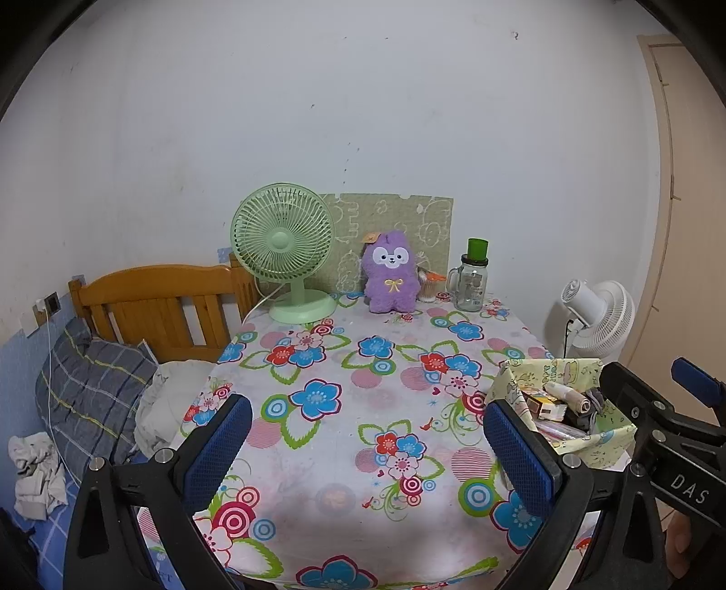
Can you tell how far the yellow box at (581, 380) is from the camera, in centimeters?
34.4 centimeters.
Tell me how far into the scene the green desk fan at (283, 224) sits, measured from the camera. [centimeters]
50.2 centimeters.
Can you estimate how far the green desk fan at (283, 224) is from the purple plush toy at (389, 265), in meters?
0.283 meters.
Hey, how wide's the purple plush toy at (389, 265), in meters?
0.126 meters.
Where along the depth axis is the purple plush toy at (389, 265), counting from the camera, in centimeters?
67.8 centimeters.
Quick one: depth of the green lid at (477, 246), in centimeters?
63.3 centimeters.
